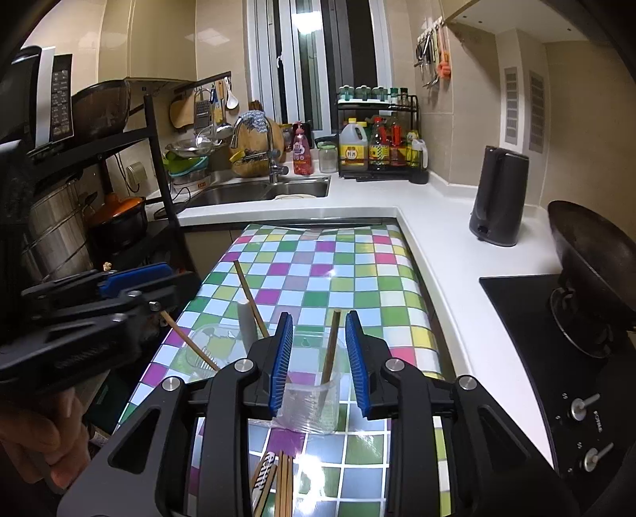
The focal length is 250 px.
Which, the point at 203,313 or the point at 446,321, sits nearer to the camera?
the point at 446,321

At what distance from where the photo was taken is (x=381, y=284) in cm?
49.6

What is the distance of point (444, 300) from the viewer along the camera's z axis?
374mm

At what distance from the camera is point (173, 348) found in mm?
374

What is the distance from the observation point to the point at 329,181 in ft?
3.588

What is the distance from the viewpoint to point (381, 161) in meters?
1.045

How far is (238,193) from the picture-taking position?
120.5 centimetres

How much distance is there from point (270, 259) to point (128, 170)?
908 millimetres

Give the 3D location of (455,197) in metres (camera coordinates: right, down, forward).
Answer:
(0.519, -0.238, 0.796)

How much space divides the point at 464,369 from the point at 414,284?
0.842ft

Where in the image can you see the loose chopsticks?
(283, 483)

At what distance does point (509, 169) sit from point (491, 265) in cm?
23.5

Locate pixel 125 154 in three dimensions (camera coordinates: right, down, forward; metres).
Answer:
(-0.924, -0.508, 0.815)

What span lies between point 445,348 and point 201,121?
1506mm

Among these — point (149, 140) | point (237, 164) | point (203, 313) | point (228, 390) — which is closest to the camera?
point (228, 390)

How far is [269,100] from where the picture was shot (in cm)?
117.8

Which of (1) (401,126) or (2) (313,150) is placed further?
(2) (313,150)

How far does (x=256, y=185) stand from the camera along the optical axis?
46.85 inches
